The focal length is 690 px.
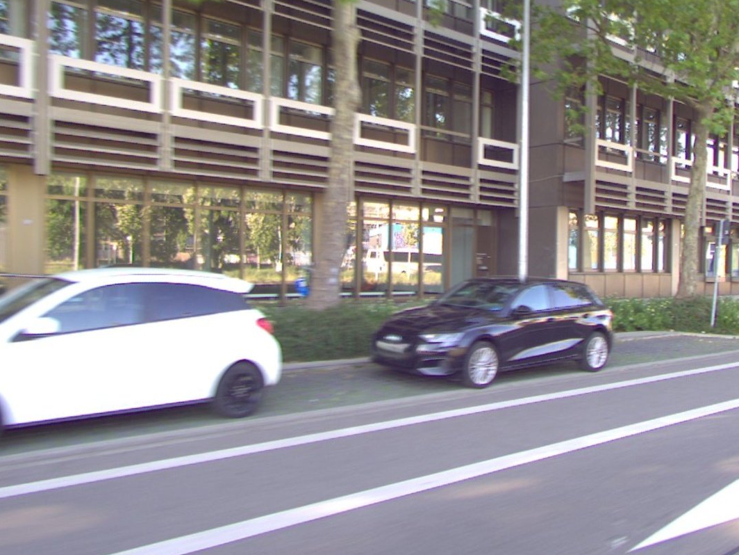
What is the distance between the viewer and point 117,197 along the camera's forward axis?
63.7 feet

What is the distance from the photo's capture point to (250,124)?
16.8 m

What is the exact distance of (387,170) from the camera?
19.3m

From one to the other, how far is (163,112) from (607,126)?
1527cm

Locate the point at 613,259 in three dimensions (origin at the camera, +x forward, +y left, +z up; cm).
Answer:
(2431, -880, 63)

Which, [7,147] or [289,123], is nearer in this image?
[7,147]

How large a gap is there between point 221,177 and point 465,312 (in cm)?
1004

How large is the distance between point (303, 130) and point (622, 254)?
43.0ft

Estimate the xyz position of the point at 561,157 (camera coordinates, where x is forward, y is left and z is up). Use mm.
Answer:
(21918, -6218, 3729)

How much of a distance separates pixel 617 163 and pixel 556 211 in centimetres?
257

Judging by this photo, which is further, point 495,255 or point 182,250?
point 182,250

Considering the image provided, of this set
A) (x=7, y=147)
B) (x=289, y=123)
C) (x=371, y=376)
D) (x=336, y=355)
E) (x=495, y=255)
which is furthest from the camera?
(x=495, y=255)

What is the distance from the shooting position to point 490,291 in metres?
11.3

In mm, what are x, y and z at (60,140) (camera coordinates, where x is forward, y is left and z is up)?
(14354, 6226, 2682)

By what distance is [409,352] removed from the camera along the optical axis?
902 cm

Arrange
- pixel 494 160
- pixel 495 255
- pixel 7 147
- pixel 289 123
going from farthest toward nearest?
pixel 495 255
pixel 494 160
pixel 289 123
pixel 7 147

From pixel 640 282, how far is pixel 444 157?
8.88 metres

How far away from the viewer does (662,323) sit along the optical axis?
1676 cm

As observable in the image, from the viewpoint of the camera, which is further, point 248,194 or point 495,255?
point 495,255

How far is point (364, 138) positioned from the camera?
18.9 m

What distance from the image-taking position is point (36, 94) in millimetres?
13857

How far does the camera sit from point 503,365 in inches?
372

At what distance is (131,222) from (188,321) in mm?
23885
